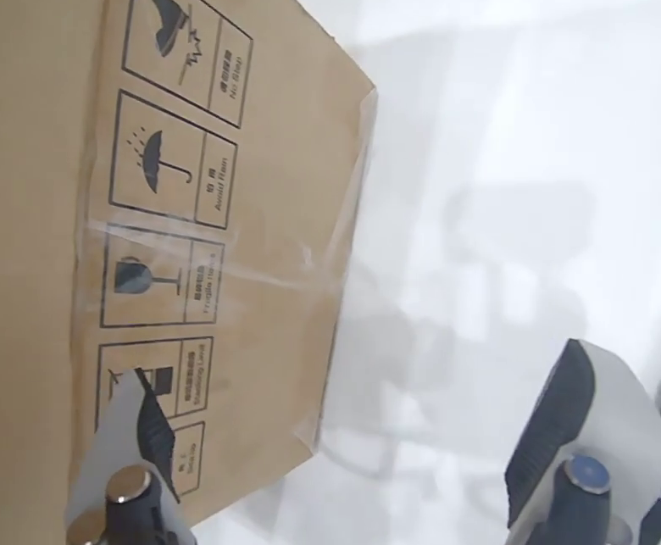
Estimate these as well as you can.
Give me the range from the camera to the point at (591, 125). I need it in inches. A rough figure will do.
approx. 8in
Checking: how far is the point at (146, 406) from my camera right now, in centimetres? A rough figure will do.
approx. 10cm
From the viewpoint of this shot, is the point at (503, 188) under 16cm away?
no
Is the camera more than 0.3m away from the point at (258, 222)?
no
